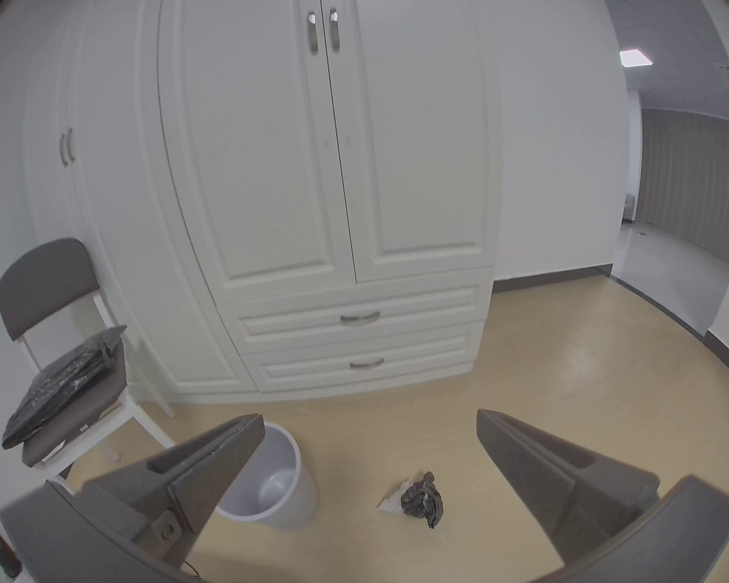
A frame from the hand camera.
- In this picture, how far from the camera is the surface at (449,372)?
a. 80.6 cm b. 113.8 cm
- a. 80.6 cm
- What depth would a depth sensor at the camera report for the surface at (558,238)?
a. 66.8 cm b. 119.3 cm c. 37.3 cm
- b. 119.3 cm
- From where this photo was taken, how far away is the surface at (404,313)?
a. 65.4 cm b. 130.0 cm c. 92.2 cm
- a. 65.4 cm
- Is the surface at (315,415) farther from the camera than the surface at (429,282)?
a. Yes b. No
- a. Yes
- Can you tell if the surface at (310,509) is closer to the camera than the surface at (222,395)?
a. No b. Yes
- b. Yes
